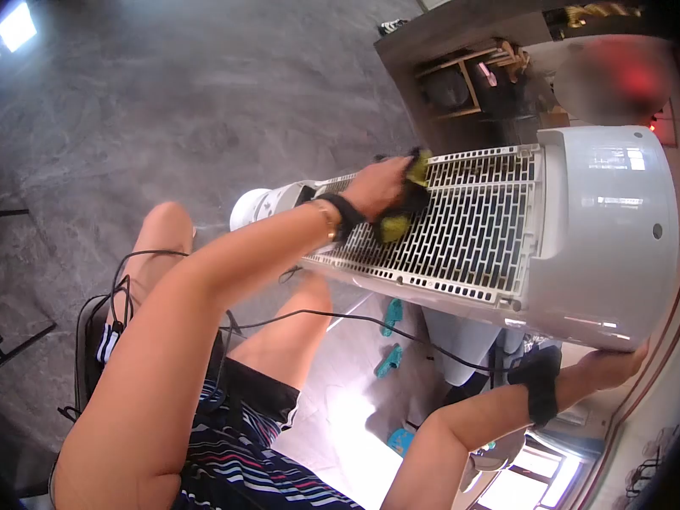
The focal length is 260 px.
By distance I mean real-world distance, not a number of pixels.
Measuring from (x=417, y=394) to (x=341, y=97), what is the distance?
190.6 centimetres

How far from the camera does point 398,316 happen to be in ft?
4.609

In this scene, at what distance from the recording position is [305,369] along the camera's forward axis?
519 millimetres

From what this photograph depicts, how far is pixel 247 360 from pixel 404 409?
1583 mm

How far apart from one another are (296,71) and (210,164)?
22.60 inches

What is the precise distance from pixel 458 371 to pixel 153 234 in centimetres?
165.5

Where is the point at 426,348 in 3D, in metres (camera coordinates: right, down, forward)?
(0.572, 0.621, 1.588)

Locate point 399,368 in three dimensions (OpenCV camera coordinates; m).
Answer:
(0.381, 0.716, 1.503)

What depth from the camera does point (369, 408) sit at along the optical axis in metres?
1.428

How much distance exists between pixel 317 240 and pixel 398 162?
16.1cm

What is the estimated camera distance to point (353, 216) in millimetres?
310

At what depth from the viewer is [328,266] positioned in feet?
1.540

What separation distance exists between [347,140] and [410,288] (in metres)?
1.000

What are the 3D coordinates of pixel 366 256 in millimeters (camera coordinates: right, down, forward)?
(41, 2, 402)

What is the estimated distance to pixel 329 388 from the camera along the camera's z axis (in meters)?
1.235

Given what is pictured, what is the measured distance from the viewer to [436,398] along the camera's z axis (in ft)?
5.766

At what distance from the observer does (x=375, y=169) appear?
0.344 meters

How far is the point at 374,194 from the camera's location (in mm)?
322
